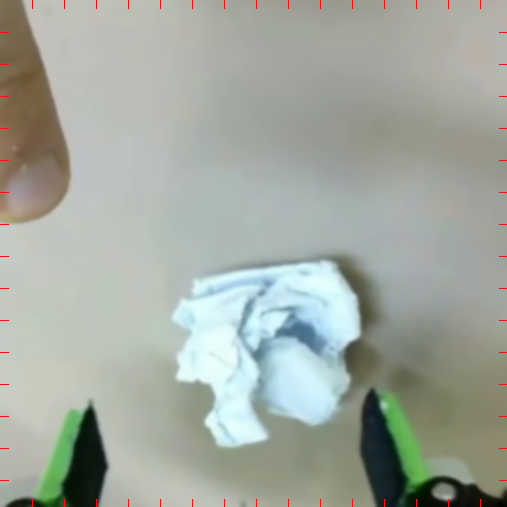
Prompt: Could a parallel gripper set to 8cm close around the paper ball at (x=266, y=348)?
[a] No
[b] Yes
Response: b

